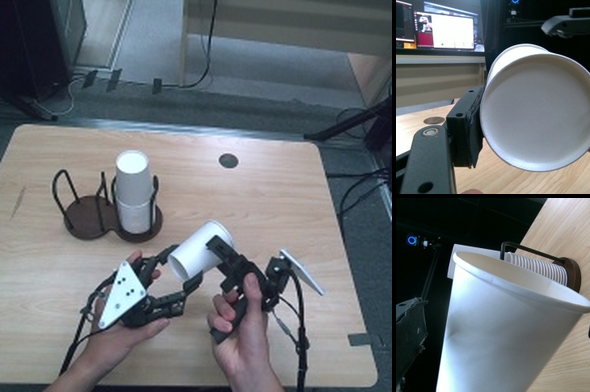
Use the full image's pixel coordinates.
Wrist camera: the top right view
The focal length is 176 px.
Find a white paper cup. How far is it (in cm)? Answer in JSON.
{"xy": [541, 107], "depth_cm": 8.6}
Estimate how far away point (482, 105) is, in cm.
8.3
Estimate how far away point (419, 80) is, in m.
1.465
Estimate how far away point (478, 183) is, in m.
0.245
